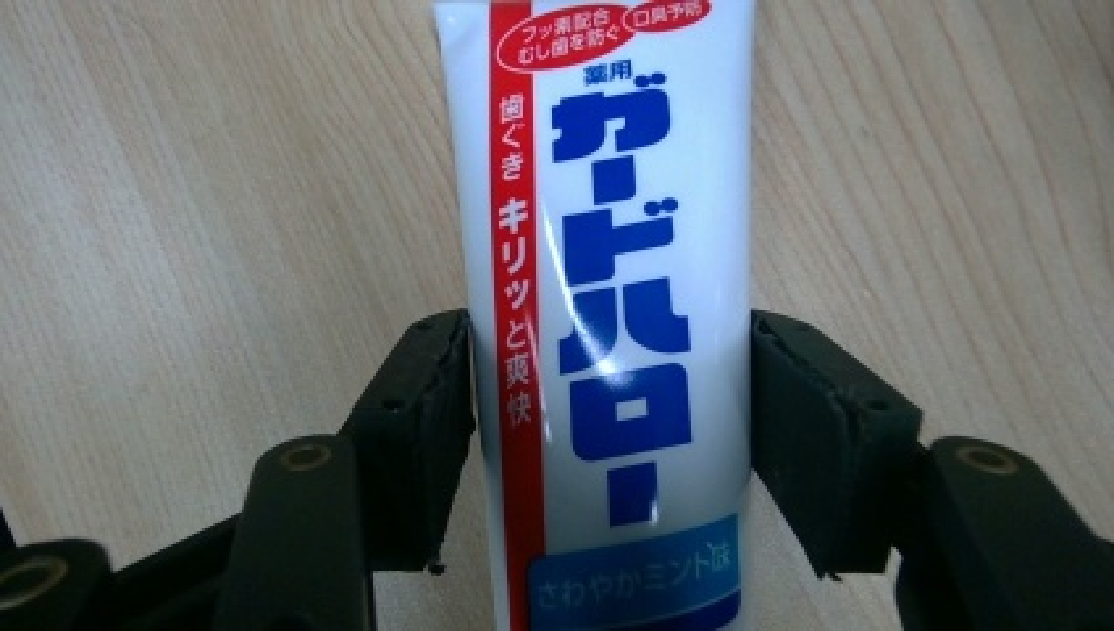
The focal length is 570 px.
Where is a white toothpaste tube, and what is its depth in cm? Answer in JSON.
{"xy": [618, 264], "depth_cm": 8.9}
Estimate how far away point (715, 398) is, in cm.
7.6
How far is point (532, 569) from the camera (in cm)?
8.2
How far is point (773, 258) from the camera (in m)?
0.114
